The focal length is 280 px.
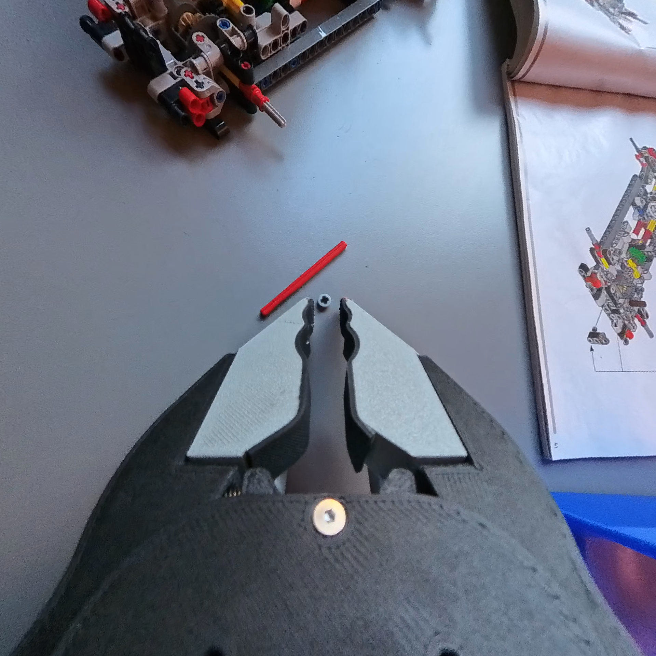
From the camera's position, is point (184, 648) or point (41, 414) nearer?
point (184, 648)

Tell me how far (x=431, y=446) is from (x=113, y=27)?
0.795ft

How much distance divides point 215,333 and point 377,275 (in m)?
0.097

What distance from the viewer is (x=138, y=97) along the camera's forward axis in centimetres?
15.9

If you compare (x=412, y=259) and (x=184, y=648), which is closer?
(x=184, y=648)

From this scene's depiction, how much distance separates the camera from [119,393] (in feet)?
0.444

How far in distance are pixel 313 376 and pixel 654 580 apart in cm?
22.5

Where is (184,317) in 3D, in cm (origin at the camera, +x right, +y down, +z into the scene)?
(-7.6, -0.5, 14.5)

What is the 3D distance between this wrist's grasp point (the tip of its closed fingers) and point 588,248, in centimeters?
18.1

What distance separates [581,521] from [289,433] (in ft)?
0.395

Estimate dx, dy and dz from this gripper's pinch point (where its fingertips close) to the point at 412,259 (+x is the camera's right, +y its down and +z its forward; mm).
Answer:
(52, -28, 16)

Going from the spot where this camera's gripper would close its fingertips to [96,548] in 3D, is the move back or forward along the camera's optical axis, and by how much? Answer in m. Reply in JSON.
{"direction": "back", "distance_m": 0.104}

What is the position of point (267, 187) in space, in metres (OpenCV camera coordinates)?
(-0.036, -0.083, 0.163)

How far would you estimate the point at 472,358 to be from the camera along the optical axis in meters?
0.164

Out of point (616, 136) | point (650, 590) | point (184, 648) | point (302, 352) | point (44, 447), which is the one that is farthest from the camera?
point (616, 136)

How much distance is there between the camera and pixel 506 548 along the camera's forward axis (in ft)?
0.152

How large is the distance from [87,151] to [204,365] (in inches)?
5.30

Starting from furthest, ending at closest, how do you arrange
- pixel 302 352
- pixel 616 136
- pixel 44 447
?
pixel 616 136, pixel 44 447, pixel 302 352

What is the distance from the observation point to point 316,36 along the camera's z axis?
0.170 meters

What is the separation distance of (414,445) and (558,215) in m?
0.206

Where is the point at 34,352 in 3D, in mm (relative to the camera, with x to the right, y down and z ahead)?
(-141, 12, 133)

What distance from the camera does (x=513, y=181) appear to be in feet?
0.617

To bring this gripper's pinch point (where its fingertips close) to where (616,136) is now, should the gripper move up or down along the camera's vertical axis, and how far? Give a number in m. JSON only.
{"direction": "up", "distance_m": 0.126}

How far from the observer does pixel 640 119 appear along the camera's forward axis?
0.206 metres

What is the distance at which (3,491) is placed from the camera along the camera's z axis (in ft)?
0.402

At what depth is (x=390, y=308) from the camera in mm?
162
